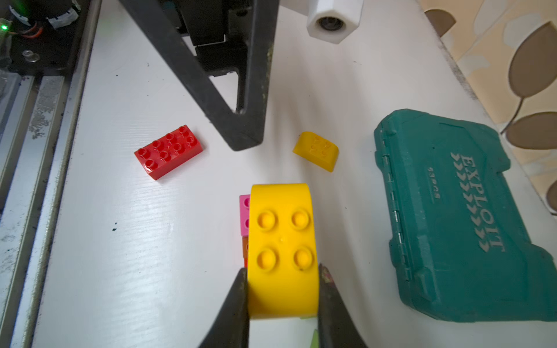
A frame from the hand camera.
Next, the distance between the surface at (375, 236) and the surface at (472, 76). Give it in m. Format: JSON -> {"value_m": 0.473}
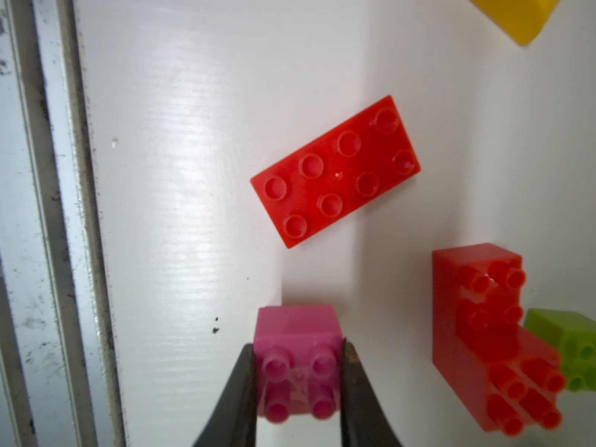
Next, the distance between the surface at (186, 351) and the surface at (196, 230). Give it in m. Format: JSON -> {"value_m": 0.060}
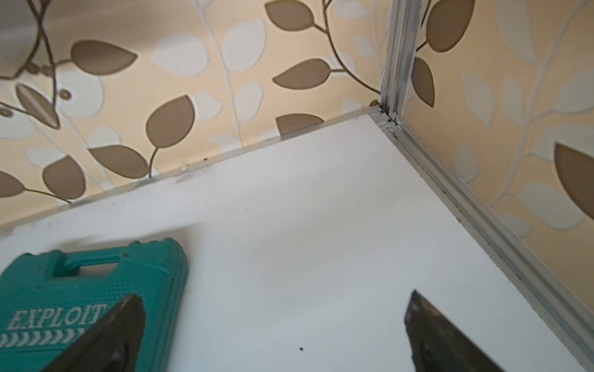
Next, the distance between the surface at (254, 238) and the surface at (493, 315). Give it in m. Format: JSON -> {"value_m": 0.287}
